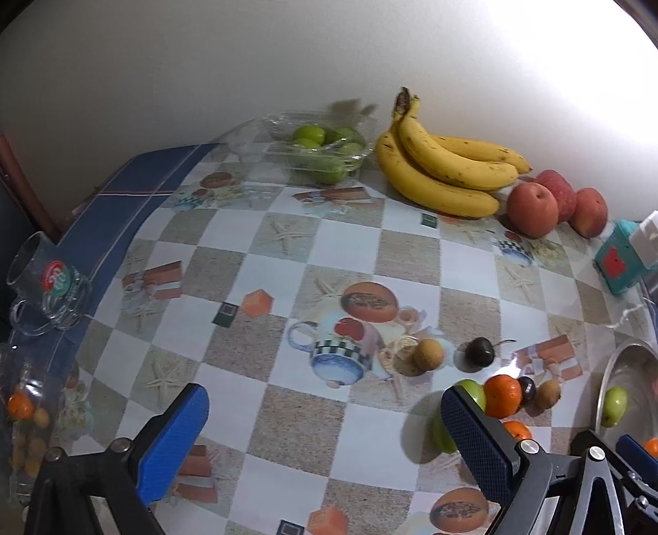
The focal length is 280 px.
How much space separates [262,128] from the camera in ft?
1.31

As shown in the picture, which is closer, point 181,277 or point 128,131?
point 181,277

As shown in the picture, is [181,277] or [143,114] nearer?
[181,277]

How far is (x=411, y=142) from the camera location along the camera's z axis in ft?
0.99

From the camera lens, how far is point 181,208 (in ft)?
1.15

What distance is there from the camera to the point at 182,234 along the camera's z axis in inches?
12.44

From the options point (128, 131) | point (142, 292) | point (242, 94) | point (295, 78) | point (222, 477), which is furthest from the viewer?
point (128, 131)

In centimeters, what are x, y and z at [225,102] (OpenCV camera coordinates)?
(-18.0, -30.4, 41.8)

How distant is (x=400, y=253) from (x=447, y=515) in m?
0.25

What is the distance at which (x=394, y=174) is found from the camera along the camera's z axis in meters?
0.32

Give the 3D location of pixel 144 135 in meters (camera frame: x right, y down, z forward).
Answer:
(-0.406, -0.315, 0.480)

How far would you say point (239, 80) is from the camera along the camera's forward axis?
38.4cm

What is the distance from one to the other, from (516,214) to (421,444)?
11.41 inches

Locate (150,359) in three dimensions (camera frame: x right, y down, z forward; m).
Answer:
(-0.176, 0.085, 0.223)

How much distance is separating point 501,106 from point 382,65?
18.4cm

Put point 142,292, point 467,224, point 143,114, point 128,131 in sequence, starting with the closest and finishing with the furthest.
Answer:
point 142,292 → point 467,224 → point 143,114 → point 128,131

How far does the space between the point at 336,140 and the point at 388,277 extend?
22.6 centimetres

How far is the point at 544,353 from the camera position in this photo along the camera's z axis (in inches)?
8.27

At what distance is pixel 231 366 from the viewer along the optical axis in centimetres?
22.1

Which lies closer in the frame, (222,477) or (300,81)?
(222,477)

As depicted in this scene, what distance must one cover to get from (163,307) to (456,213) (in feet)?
1.16

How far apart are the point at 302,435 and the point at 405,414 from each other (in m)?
0.08

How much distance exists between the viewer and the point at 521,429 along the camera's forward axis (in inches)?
5.81
